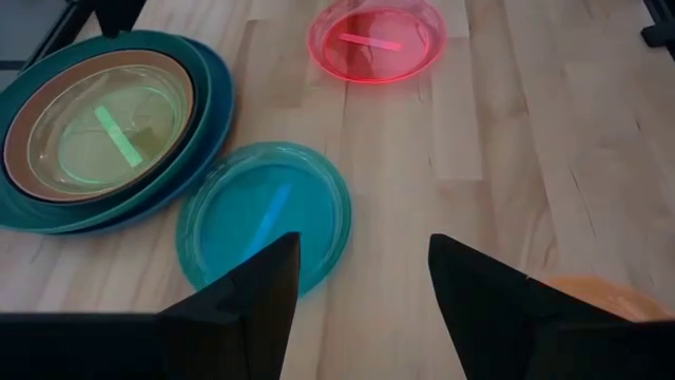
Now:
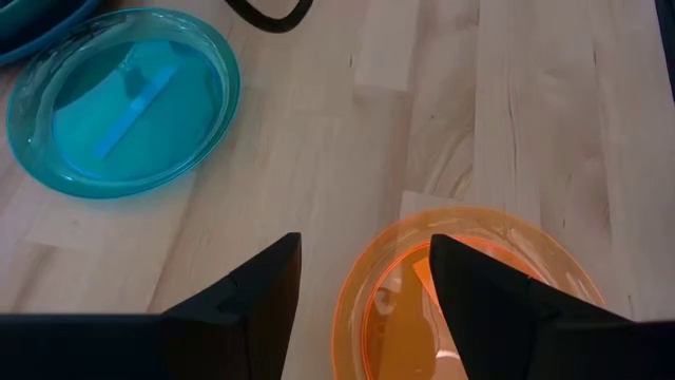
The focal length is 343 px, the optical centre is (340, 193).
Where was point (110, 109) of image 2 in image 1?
[246, 228]
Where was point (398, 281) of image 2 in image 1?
hidden
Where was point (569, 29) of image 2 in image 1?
[608, 103]
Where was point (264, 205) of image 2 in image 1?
[388, 295]
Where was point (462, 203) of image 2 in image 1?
[555, 272]
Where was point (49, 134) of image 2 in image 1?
[203, 256]
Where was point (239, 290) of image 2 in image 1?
on the gripper
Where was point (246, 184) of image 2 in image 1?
[369, 278]
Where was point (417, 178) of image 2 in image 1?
[511, 255]
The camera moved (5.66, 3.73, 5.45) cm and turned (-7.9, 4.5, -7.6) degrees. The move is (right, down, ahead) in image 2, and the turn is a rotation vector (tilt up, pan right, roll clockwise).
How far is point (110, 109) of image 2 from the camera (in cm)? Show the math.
In image 1: (246, 228)
Lens distortion: small
Corrected for the turn = (246, 228) rotated by (7.9, -4.5, 7.6) degrees = (216, 166)
Shift in x = 216 - 110 = 106 px
Pixels from centre = 216 - 340 = -124 px
Depth = (focal length * move right - pixels from centre * move ahead) / shift = (343 * 5.66 - (-124) * 5.45) / 106 = (1941.38 - (-675.8)) / 106 = 2617.18 / 106 = 24.7 cm
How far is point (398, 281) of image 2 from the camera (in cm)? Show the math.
In image 1: hidden, so can't triangulate
Depth by eye: about 20.5 cm
